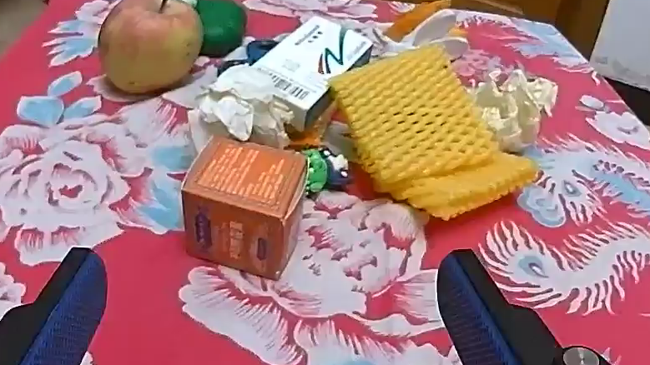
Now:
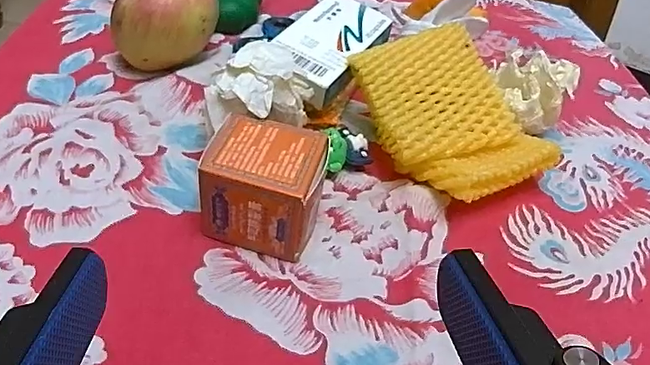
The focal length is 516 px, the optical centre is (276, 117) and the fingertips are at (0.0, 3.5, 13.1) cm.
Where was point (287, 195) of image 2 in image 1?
[267, 215]
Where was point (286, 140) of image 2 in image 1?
[266, 162]
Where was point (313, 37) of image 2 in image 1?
[294, 60]
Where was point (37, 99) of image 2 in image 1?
[26, 121]
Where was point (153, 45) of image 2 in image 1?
[140, 68]
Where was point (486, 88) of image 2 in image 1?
[463, 108]
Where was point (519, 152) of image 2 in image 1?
[496, 170]
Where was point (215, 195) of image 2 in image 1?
[198, 215]
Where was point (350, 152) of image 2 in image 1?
[331, 173]
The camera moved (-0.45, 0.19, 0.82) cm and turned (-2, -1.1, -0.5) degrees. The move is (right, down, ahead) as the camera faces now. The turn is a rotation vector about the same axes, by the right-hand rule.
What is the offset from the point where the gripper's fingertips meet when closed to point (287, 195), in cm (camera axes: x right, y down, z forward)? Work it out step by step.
In image 1: (267, 215)
Lens distortion: small
Corrected for the turn = (267, 215) rotated by (2, 1.1, 0.5) degrees = (276, 196)
Shift in x = 276 − 287 = -11 px
Pixels from centre = 276 − 276 = 0 px
Depth = (focal length × move right − pixels from centre × move ahead) / shift = (516 × (-0.45) − 0 × 0.82) / (-11) = (-232.2 − 0) / (-11) = -232.2 / (-11) = 21.1 cm
Right of the camera = (x − centre x) × depth / focal length = (287 − 276) × 21.1 / 516 = 0.4 cm
Down from the camera = (y − centre y) × depth / focal length = (195 − 117) × 21.1 / 516 = 3.2 cm
Offset = (right, down, depth) − fingertips = (0.4, 3.2, 21.1) − (0.0, 3.5, 13.1) = (0.4, -0.3, 8.0) cm
Is that point where the fingertips would close? no
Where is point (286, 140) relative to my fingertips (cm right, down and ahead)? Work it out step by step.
In image 1: (266, 162)
Lens distortion: small
Corrected for the turn = (266, 162) rotated by (2, 1.1, 0.5) degrees = (276, 144)
Shift in x = 276 − 286 = -10 px
Pixels from centre = 276 − 276 = 0 px
Depth = (focal length × move right − pixels from centre × move ahead) / shift = (516 × (-0.45) − 0 × 0.82) / (-10) = (-232.2 − 0) / (-10) = -232.2 / (-10) = 23.2 cm
Right of the camera = (x − centre x) × depth / focal length = (286 − 276) × 23.2 / 516 = 0.4 cm
Down from the camera = (y − centre y) × depth / focal length = (140 − 117) × 23.2 / 516 = 1.0 cm
Offset = (right, down, depth) − fingertips = (0.4, 1.0, 23.2) − (0.0, 3.5, 13.1) = (0.4, -2.5, 10.1) cm
Is that point where the fingertips would close? no
